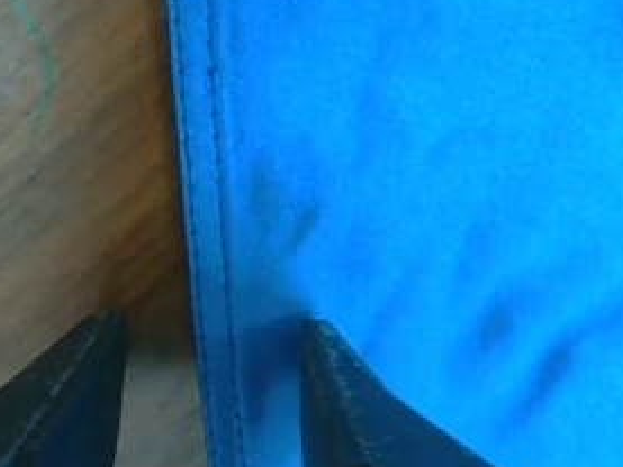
the spot at [16, 351] distance from viewpoint (centimetres) ... 15
the spot at [111, 203] distance from the spot at [381, 259] (centimetres) ... 5
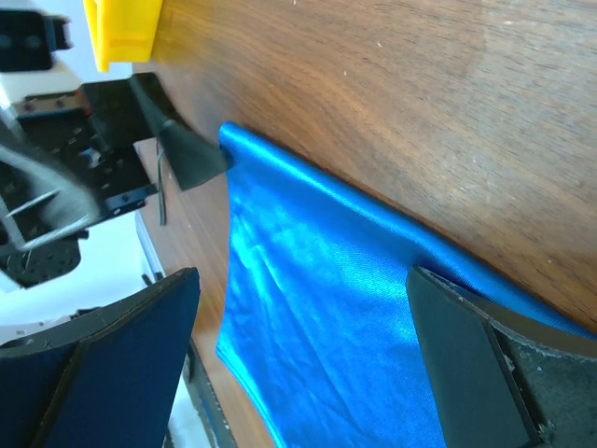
the spot at [192, 347] distance from viewpoint (centimetres) ... 54
the spot at [499, 414] distance from the spot at [192, 347] (centimetres) ... 52
